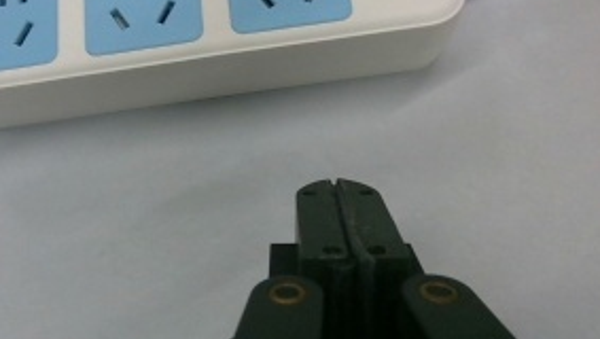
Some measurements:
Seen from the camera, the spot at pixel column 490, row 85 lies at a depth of 6.1 in.
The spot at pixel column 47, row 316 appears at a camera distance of 5.6 in.
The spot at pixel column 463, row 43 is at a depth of 6.3 in.
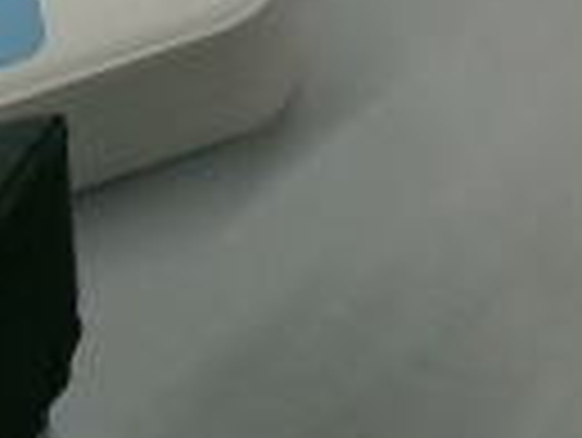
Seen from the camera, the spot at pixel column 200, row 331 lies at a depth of 5.5 in.
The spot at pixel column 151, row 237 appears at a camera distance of 5.7 in.
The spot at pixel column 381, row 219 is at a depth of 5.7 in.
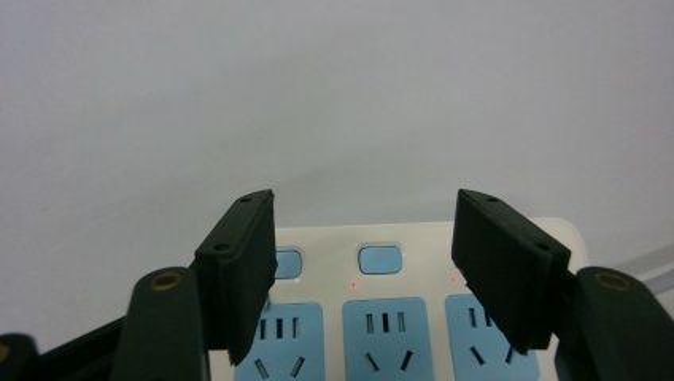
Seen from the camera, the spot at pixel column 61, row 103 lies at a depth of 7.5 in.
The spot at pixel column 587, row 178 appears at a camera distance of 7.6 in.
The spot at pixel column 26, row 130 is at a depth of 7.3 in.
